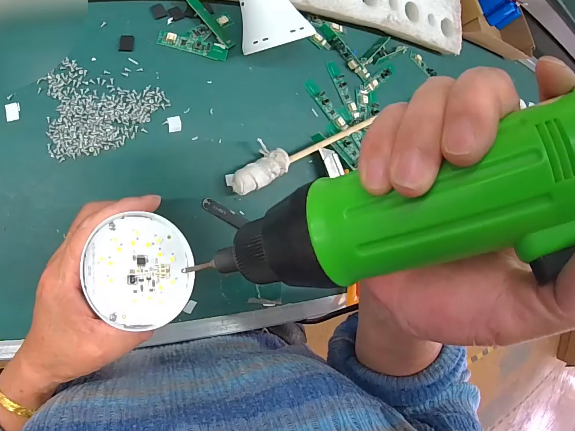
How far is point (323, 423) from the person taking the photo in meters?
0.183

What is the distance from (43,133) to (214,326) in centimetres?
22.7

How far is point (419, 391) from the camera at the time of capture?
0.233m

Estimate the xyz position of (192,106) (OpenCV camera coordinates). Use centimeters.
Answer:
(-7.9, -9.6, 29.5)

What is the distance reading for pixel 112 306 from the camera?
0.574ft

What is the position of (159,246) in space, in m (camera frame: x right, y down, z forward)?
(-0.075, 0.018, 0.199)

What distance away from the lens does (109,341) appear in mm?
184

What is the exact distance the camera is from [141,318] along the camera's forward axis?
7.26 inches

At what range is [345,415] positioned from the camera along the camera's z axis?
0.192 meters

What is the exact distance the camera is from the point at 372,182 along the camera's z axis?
114 mm

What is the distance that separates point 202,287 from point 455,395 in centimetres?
24.0

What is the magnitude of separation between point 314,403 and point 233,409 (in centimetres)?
5.0

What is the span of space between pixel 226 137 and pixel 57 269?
7.36 inches

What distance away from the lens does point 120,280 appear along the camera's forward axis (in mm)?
180

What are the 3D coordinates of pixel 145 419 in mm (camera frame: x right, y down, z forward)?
(-76, 117, 168)

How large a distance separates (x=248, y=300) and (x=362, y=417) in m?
0.163

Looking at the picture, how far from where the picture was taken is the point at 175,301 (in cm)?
19.9
